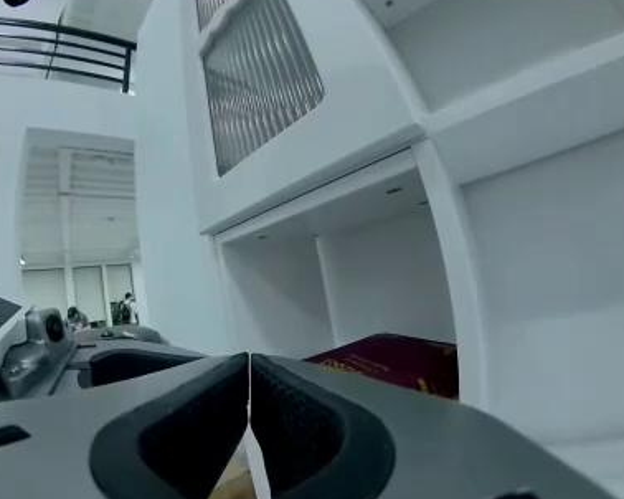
Estimate how far from the lens the book at (398, 356) is. A rough figure will do. Approximately 30 centimetres.
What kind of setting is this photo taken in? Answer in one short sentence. It is indoors, in front of a tall white cabinet with open shelves.
From the camera, how far is the point at (78, 108)? A rough figure will do. Somewhere near 108 centimetres.
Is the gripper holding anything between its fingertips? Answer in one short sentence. The fingertips are closed together at the front, with nothing clearly held between them.
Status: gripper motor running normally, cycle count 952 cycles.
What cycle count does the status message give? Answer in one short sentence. The status message gives a cycle count of 952 cycles.
closer to camera: the point at (240, 228) or the point at (174, 19)? The point at (240, 228) is nearer the lens.
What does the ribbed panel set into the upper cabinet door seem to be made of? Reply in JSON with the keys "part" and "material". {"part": "ribbed door panel", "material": "glass or clear plastic"}
